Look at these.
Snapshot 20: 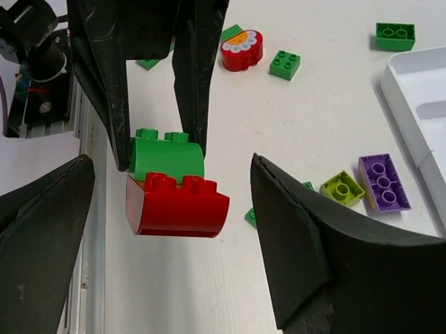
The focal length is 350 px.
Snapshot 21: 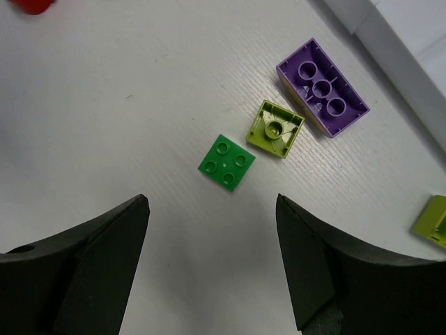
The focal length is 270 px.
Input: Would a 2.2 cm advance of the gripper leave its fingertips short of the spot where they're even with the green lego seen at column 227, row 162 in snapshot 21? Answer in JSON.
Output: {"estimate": true}
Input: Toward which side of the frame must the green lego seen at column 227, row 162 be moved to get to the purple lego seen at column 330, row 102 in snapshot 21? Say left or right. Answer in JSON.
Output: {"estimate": "right"}
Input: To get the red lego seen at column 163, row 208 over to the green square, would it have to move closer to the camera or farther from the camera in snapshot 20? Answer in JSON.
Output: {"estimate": "farther"}
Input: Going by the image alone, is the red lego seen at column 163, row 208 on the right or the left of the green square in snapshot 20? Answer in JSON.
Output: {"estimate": "left"}
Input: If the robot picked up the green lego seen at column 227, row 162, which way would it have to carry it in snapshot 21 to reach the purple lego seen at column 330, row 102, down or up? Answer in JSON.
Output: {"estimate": "up"}
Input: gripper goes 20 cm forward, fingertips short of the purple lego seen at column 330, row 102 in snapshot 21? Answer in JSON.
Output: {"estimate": false}
